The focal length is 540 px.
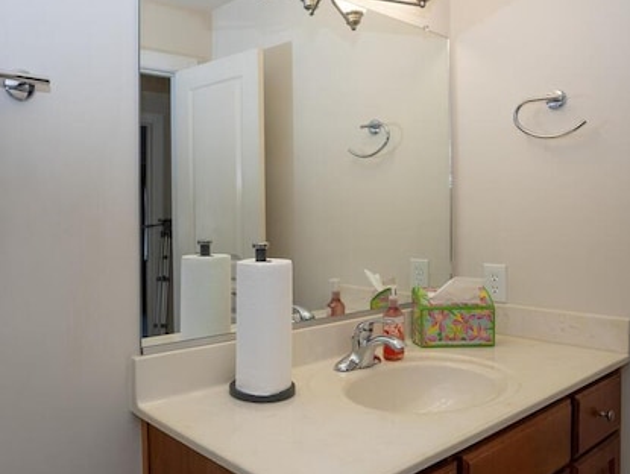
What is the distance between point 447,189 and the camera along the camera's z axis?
1909 millimetres

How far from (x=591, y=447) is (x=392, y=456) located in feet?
2.60

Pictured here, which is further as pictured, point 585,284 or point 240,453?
point 585,284

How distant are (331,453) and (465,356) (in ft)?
2.47

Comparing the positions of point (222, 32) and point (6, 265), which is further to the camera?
point (222, 32)

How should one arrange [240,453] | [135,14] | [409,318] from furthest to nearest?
[409,318]
[135,14]
[240,453]

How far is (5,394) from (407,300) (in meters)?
1.24

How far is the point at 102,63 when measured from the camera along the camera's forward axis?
1.06m

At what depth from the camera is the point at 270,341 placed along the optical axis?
109cm

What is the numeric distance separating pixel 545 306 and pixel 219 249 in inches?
40.9

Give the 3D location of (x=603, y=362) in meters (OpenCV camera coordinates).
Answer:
(0.74, 0.32, 1.48)

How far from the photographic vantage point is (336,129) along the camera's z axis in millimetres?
1616

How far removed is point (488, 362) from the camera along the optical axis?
147cm

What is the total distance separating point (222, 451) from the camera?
0.87m

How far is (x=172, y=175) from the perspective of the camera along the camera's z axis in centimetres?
117

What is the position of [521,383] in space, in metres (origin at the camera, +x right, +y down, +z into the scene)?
(0.46, 0.33, 1.28)

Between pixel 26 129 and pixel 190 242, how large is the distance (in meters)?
0.42

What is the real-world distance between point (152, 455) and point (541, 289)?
4.04 ft

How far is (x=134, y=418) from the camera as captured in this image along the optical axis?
111cm

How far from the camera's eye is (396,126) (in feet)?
5.88

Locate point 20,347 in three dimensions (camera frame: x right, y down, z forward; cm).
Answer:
(-56, 21, 96)

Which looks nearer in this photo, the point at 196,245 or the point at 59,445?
the point at 59,445

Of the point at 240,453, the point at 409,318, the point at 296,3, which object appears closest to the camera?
the point at 240,453
